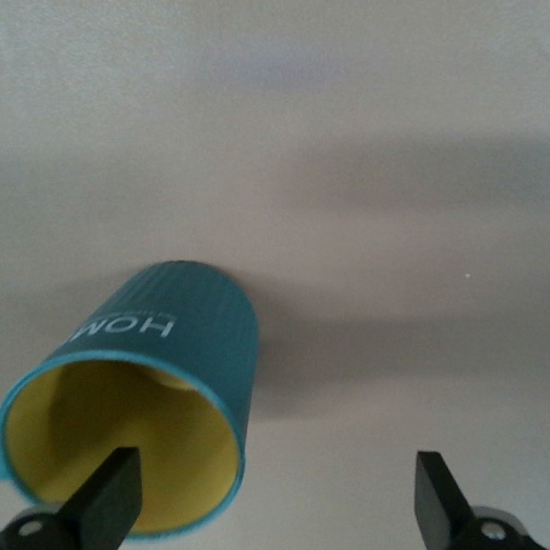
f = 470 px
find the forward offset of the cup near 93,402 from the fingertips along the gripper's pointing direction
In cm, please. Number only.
4.9

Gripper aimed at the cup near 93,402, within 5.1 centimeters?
nope

